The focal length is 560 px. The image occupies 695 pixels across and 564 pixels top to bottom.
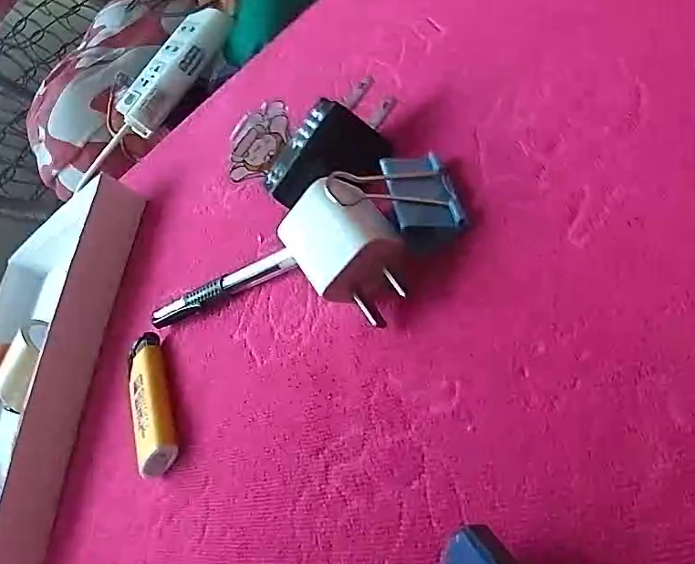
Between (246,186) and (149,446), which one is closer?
(149,446)

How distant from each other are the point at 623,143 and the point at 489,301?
0.195ft

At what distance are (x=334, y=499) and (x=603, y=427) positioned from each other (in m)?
0.083

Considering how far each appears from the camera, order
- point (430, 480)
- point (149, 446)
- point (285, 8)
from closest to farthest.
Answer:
point (430, 480), point (149, 446), point (285, 8)

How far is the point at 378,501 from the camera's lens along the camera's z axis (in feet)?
0.481

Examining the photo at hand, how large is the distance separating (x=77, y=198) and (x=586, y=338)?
0.394 m

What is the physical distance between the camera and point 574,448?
11.6cm

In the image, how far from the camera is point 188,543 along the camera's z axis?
19.5 cm

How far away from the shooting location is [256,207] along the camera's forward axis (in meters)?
0.269

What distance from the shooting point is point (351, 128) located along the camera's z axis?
0.198 meters

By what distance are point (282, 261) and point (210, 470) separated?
8.8 cm

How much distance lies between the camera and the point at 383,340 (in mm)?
174

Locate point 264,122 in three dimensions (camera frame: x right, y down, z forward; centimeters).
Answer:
(-3.5, -7.3, 24.8)

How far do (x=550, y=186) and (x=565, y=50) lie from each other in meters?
0.053

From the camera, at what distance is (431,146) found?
0.643ft

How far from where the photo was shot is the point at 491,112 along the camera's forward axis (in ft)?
0.591

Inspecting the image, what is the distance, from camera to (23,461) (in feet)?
0.926

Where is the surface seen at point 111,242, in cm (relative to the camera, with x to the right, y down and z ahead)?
(-16.1, -3.0, 36.4)

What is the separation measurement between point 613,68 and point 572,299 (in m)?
0.075

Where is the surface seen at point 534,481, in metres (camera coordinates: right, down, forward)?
(0.045, 0.043, 0.119)

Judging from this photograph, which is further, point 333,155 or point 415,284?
point 333,155

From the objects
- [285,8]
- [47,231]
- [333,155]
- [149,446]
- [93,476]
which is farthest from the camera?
[47,231]
